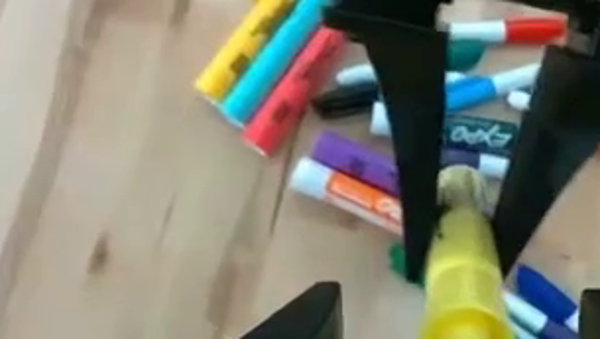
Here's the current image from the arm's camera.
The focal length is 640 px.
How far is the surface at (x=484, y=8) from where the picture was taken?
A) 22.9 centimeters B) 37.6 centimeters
B
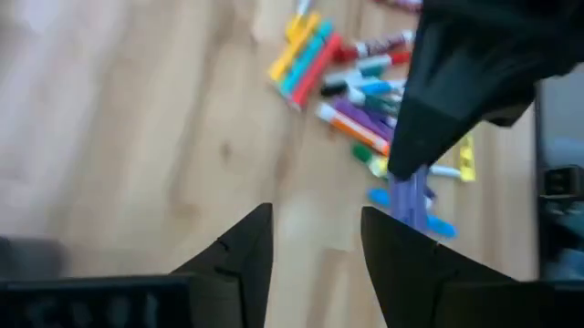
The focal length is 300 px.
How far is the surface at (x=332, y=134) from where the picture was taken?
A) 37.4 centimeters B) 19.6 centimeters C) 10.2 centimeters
A
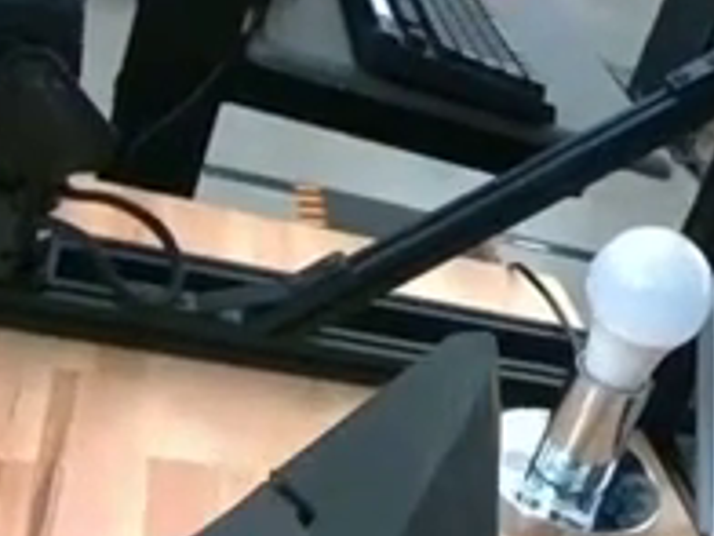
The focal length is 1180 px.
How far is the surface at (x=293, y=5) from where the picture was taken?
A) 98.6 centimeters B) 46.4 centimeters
A
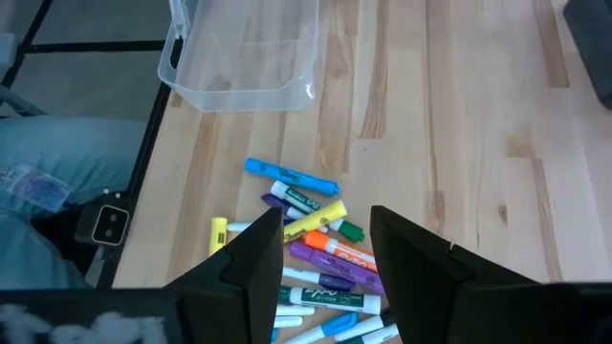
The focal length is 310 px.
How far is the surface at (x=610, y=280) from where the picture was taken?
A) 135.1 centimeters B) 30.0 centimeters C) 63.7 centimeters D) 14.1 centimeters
B
